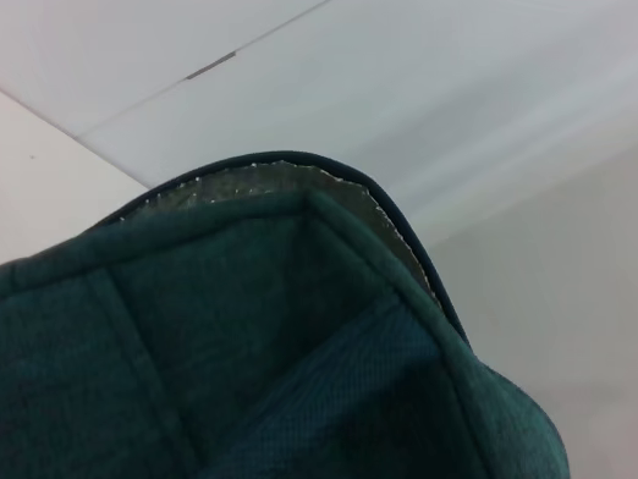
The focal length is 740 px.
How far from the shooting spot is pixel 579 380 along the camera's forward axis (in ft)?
4.923

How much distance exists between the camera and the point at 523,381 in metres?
1.513

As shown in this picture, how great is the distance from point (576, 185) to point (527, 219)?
4.65 inches

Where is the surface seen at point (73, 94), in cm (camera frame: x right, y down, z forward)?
(-17.3, -10.2, 53.1)

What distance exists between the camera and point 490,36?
752 mm

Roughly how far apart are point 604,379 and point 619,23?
33.22 inches

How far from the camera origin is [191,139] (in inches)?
26.25

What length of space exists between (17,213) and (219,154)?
292 mm

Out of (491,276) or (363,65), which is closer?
(363,65)

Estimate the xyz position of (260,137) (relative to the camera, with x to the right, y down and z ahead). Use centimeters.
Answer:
(-5.6, -9.9, 72.4)

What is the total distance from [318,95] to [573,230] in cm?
97.0

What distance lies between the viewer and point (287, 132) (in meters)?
0.741

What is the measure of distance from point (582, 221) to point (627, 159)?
0.153m

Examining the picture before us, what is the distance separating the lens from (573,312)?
150.8cm

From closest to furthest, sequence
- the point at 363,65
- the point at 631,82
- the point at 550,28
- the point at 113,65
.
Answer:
1. the point at 113,65
2. the point at 363,65
3. the point at 550,28
4. the point at 631,82

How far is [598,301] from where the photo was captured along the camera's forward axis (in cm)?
150.2

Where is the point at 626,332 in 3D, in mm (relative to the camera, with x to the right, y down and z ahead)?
(613, 187, 1494)

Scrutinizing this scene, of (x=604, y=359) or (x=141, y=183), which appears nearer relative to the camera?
(x=141, y=183)

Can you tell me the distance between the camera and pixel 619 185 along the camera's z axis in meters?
1.504

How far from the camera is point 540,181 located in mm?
1436

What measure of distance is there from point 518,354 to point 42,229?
4.008 feet

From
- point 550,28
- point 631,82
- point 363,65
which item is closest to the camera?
point 363,65

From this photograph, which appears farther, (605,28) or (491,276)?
(491,276)
